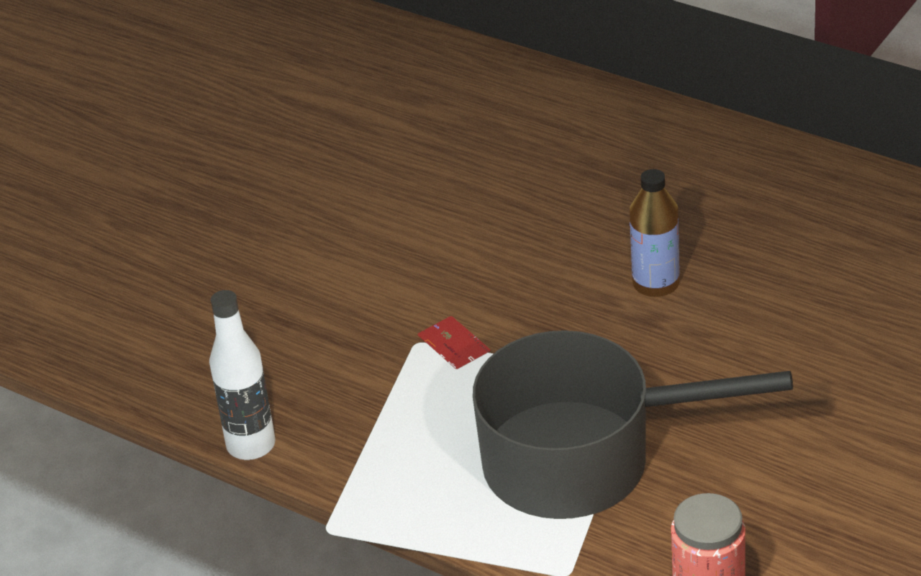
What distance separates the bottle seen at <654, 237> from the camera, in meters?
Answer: 2.98
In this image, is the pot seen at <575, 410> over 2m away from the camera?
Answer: Yes.
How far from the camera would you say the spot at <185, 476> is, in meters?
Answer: 3.89
